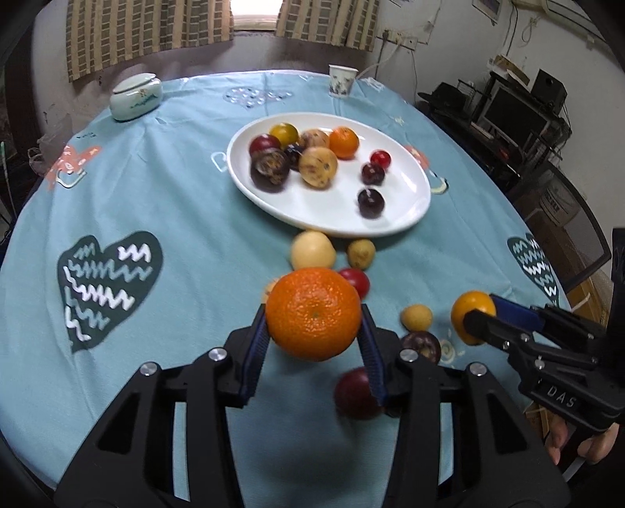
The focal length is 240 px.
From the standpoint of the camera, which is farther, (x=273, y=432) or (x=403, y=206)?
(x=403, y=206)

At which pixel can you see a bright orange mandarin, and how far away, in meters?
[314, 327], 0.095 meters

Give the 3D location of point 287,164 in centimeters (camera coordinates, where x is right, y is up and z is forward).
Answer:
(-2.7, 9.1, 25.0)

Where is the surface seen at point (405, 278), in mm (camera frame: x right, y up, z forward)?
(93, -30, 226)

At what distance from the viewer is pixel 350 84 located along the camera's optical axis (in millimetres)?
498

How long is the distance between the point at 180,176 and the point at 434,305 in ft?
1.075

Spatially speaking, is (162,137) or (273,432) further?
(162,137)

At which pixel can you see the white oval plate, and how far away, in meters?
[332, 211], 0.256 meters

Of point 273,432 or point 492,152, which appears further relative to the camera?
point 492,152

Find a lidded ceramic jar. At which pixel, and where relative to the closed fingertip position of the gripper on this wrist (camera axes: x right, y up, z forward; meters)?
(134, 97), offset (-0.372, 0.352, 0.193)

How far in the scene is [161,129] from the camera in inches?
13.06

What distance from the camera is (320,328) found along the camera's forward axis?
0.313 feet

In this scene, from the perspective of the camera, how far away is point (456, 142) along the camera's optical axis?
96.2cm

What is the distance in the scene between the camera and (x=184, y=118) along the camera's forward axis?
1.190 feet

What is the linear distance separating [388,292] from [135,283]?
0.768ft

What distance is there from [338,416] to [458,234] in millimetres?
263

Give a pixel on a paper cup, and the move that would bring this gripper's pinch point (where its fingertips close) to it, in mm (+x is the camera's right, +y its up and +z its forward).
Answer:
(341,79), offset (73, 449, 351)

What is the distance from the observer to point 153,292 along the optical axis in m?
0.172

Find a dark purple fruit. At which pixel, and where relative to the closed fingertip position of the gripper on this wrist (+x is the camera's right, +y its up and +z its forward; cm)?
(422, 345), offset (8.7, -4.2, 3.3)

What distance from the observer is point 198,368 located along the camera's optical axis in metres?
0.067

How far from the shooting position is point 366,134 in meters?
0.350

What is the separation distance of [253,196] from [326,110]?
0.351 m
